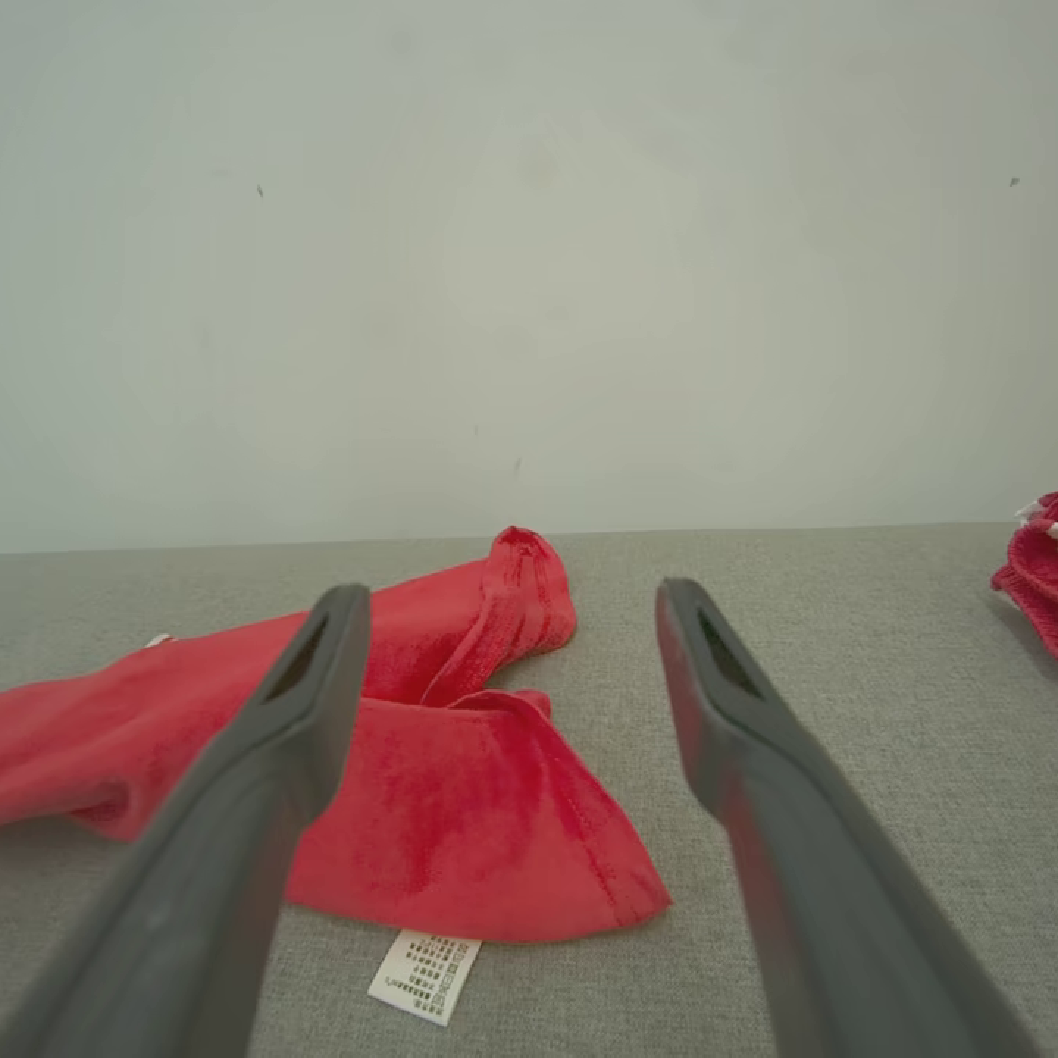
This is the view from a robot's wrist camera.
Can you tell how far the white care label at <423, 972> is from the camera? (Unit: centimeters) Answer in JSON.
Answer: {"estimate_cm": 21.3}
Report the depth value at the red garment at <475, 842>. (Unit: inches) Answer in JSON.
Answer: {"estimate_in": 8.8}
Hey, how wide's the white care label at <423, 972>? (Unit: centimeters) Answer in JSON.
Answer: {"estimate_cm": 2.4}
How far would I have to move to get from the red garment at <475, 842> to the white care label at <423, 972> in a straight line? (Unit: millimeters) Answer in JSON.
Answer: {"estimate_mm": 40}
